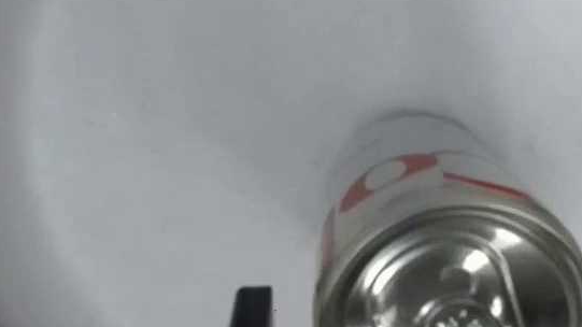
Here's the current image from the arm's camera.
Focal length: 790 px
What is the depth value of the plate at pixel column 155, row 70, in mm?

Around 248 millimeters.

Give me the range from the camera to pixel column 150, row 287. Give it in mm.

Around 262 millimeters.

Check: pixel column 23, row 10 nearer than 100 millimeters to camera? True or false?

False

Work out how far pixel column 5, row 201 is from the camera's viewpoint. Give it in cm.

25.7 centimeters.

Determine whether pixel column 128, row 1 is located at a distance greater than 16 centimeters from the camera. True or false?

True

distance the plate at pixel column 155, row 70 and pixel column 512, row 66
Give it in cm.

About 10.9 centimeters.

